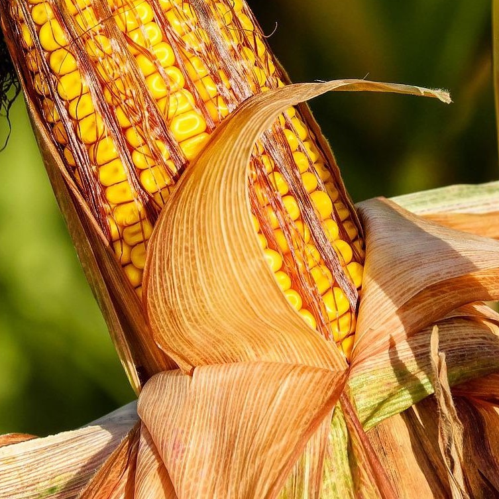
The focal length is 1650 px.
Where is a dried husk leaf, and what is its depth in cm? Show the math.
Pixel: (228, 253)
Edge pixels: (205, 362), (275, 89)
Apparent size = √((275 - 205)² + (362 - 89)²) = 282 px
Actual size ≈ 7.1 cm
Depth = focal length · actual size / apparent size = 1650 · 7.1 / 282 = 41.5 cm
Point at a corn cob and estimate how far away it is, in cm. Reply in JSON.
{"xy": [145, 51], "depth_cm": 43.4}
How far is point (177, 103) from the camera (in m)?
0.43
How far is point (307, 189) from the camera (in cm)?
44.8
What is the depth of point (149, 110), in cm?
43.2
